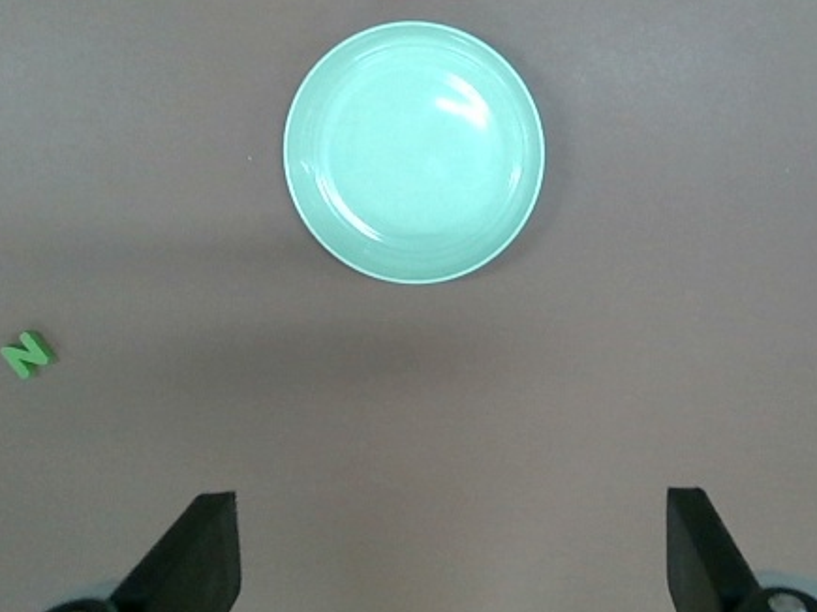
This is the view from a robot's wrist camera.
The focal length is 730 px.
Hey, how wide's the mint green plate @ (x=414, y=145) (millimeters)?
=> 197 mm, roughly.
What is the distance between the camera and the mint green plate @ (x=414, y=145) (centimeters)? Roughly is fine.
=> Estimated at 57 cm.
